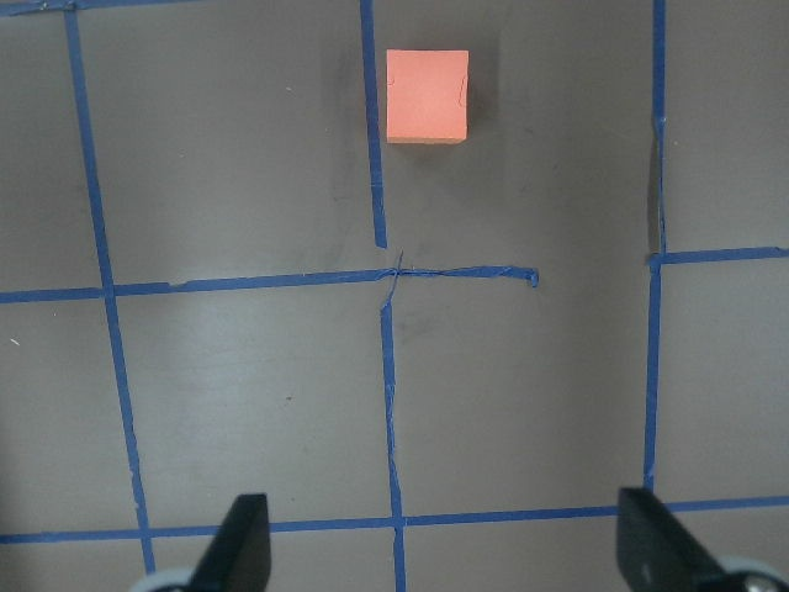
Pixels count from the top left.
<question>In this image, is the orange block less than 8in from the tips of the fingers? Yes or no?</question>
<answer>no</answer>
